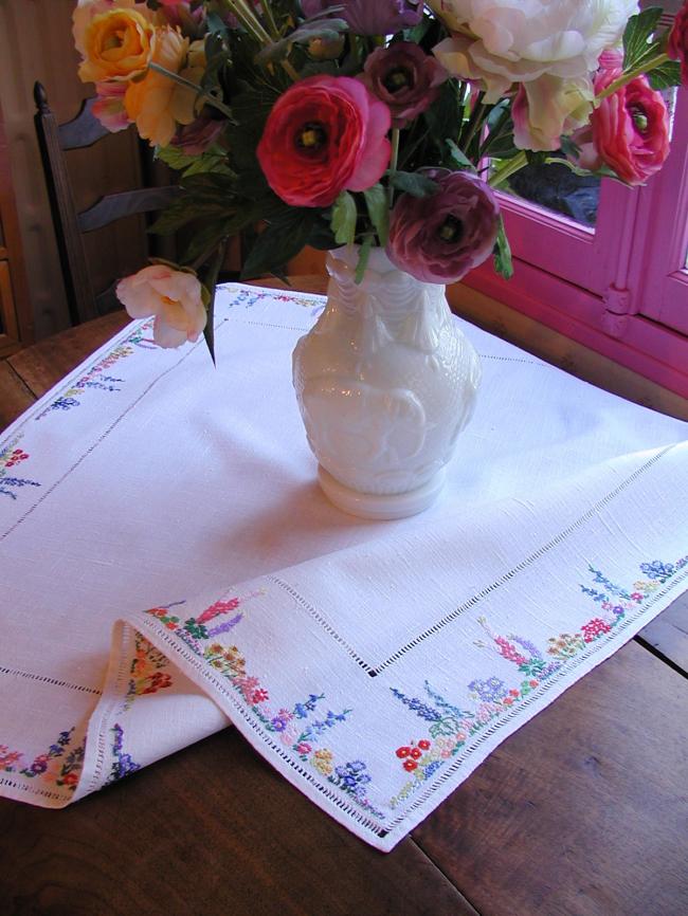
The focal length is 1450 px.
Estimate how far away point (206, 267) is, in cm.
116.8
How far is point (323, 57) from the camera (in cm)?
110.3
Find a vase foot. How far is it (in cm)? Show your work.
Position in the image: (380, 500)
Edges: (325, 495), (434, 500)
Span in the image = √((434 - 325)² + (500 - 495)²) = 109 px
Real span ≈ 10.1 cm
Depth = focal length · real span / span in the image = 1450 · 10.1 / 109 = 134.4 cm
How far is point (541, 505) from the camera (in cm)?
130.9
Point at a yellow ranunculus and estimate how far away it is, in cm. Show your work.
Position in the image: (161, 92)
Edges: (152, 145), (172, 29)
Span in the image = √((172 - 152)² + (145 - 29)²) = 118 px
Real span ≈ 9.0 cm
Depth = focal length · real span / span in the image = 1450 · 9.0 / 118 = 110.6 cm
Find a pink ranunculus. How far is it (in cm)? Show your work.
Position in the image: (324, 141)
Edges: (271, 187), (375, 97)
Span in the image = √((375 - 271)² + (187 - 97)²) = 138 px
Real span ≈ 9.9 cm
Depth = focal length · real span / span in the image = 1450 · 9.9 / 138 = 104.0 cm
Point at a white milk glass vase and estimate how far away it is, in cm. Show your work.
Position in the image: (384, 387)
Edges: (380, 250), (386, 516)
Span in the image = √((386 - 380)² + (516 - 250)²) = 266 px
Real span ≈ 23.3 cm
Depth = focal length · real span / span in the image = 1450 · 23.3 / 266 = 127.0 cm
